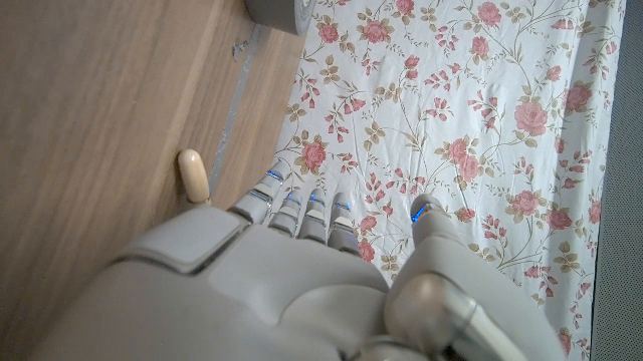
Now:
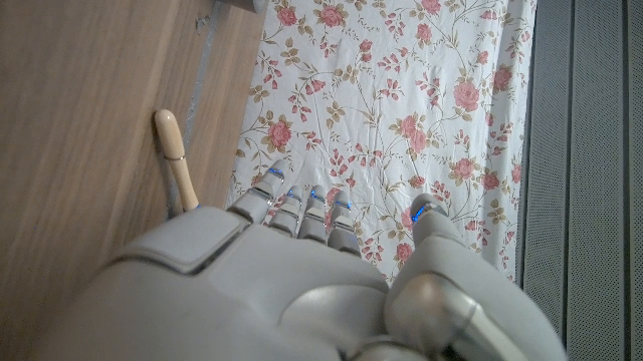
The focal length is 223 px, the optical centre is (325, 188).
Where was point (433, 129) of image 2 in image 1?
[488, 155]
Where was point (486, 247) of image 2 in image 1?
[552, 299]
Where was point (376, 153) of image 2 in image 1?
[418, 180]
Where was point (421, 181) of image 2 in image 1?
[471, 214]
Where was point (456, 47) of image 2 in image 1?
[519, 62]
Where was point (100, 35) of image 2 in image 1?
[112, 79]
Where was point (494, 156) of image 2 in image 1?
[565, 190]
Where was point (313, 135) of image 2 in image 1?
[350, 157]
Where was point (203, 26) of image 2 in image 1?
[240, 52]
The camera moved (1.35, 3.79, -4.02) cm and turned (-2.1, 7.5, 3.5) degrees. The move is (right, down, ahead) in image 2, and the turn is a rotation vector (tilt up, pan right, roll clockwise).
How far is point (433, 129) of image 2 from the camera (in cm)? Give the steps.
Match in image 1: (488, 155)
Lens distortion: small
Corrected for the turn = (488, 155) rotated by (2.1, -7.5, -3.5) degrees = (445, 141)
Shift in x = 445 − 433 = 12 px
Pixels from centre = 445 − 325 = 120 px
Depth = (focal length × move right − pixels from centre × move ahead) / shift = (223 × 1.35 − 120 × (-4.02)) / 12 = (301.05 − (-482.4)) / 12 = 783.45 / 12 = 65.3 cm
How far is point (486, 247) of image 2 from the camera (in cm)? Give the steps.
Match in image 1: (552, 299)
Lens distortion: small, but non-square pixels can throw off triangulation
Estimated depth ≈ 67.6 cm
